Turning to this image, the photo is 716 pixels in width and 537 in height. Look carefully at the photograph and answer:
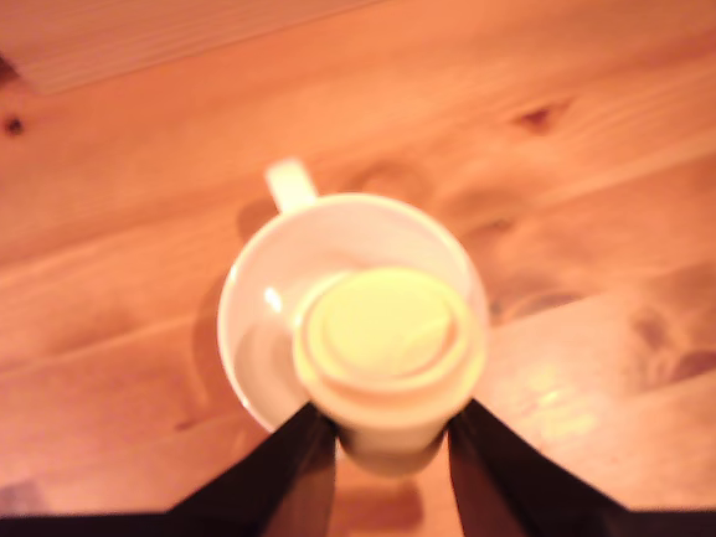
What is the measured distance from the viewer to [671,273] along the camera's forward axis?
0.26m

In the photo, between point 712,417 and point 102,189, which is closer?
point 712,417

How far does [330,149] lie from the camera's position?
0.909 ft

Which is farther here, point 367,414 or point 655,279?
point 655,279

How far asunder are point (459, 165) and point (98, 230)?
175 millimetres

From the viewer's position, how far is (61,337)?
25.6cm

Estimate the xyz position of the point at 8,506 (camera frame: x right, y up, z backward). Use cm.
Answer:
(-14.9, -10.2, -23.9)

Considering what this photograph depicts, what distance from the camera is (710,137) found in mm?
274

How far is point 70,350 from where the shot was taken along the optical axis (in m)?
0.26

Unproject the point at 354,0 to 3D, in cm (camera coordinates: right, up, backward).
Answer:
(-0.2, 13.9, -29.5)

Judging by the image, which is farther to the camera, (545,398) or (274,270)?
(545,398)

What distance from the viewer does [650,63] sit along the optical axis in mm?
285

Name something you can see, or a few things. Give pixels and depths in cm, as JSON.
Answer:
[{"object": "pale yellow coffee capsule", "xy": [389, 346], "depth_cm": 9.2}]

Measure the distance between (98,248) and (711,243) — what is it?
0.29m

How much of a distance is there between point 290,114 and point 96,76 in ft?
0.33

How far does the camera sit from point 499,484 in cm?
8.3

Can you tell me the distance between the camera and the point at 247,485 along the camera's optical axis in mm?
85

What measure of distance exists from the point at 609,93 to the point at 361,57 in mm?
126
